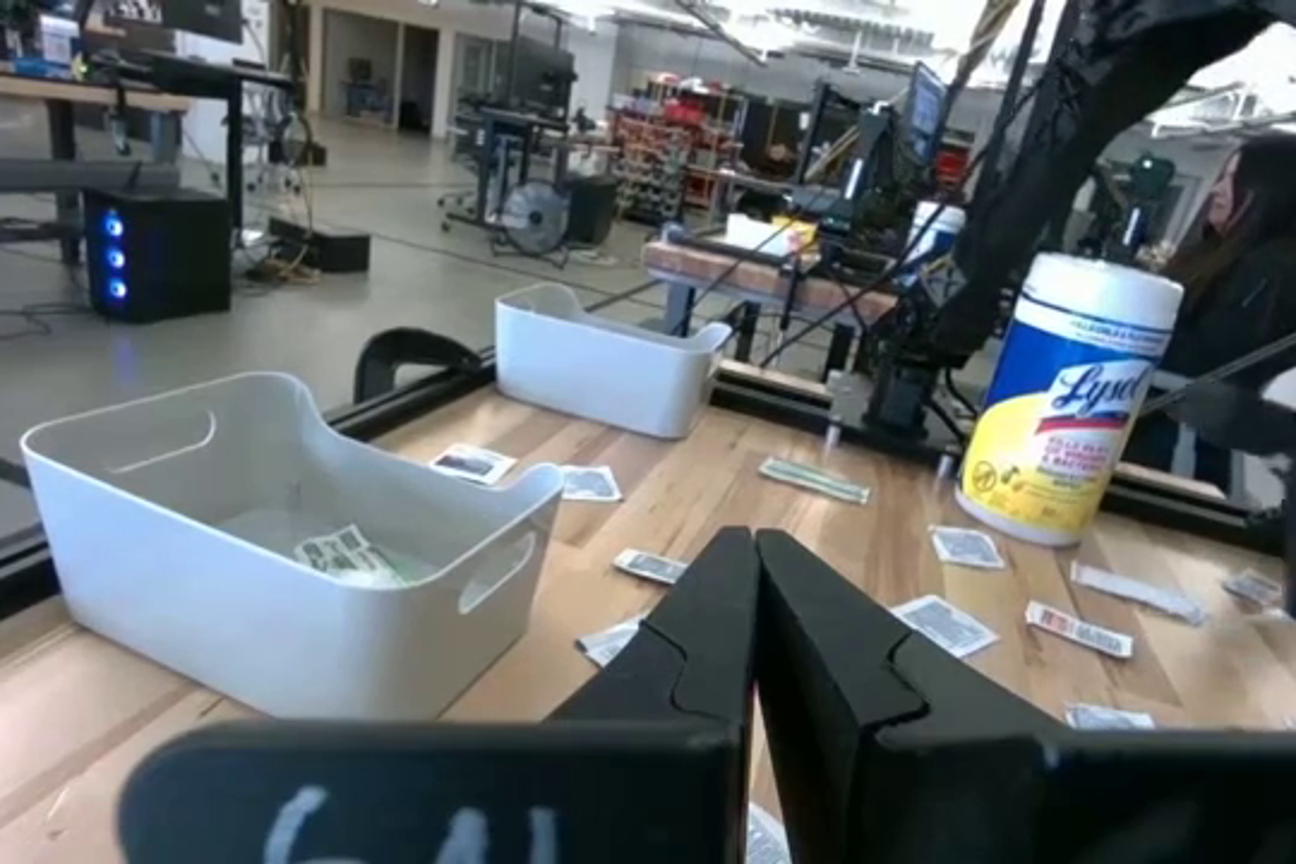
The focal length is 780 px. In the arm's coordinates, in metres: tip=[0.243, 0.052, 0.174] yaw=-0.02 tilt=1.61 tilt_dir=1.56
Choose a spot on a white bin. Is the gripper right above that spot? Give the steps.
White bin: pixel (188, 478)
Going straight down, the gripper lands: below the picture
Offset right in the picture ≈ -0.245 m
Offset up in the picture ≈ 0.264 m
Picture right, in the arm's axes = (cos(yaw), sin(yaw)) = (cos(-0.02), sin(-0.02)) = (1.000, -0.020)
Picture up, in the arm's axes = (-sin(yaw), cos(yaw)) = (0.020, 1.000)
Move = offset right · picture right + offset up · picture up = -0.245 · (1.000, -0.020) + 0.264 · (0.020, 1.000) = (-0.240, 0.269) m
Goal = tip + move = (0.243, 0.052) + (-0.240, 0.269) = (0.003, 0.321) m
Length of the move = √((-0.240)² + 0.269²) = 0.361 m
Lined up (within 0.02 m)? 0.361 ≥ 0.02, so no
